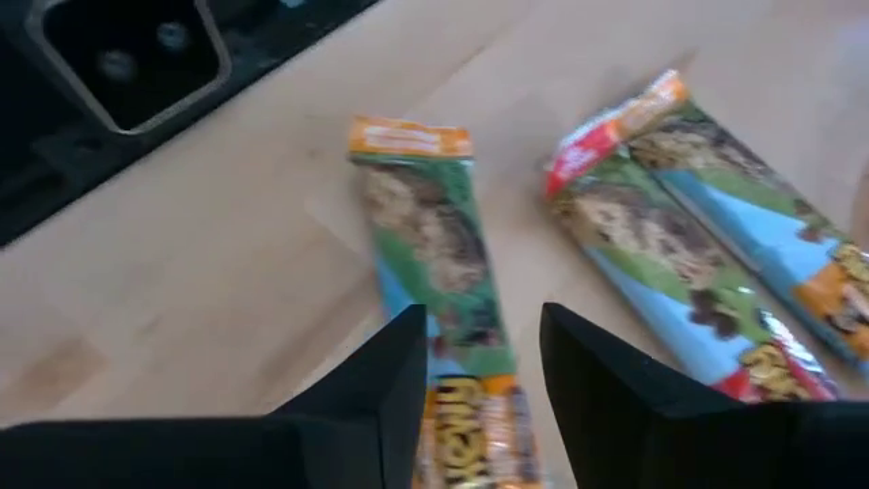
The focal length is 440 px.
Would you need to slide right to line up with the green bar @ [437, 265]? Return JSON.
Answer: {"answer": false}
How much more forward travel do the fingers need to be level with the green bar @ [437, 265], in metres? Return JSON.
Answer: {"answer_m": 0.023}
